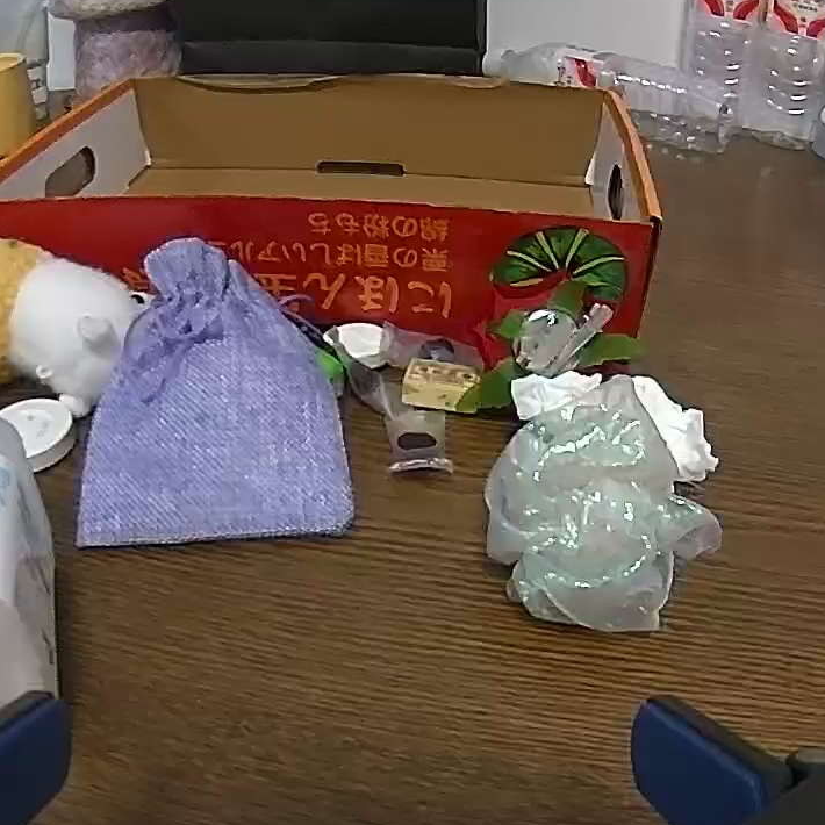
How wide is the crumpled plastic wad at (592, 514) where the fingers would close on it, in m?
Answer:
roughly 0.06 meters
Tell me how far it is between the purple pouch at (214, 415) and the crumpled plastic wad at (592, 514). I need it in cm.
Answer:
roughly 14 centimeters
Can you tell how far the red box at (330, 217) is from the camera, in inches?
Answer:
roughly 14 inches
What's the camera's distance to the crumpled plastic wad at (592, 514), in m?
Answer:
roughly 0.24 meters
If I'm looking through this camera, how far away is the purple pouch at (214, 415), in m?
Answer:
roughly 0.30 meters
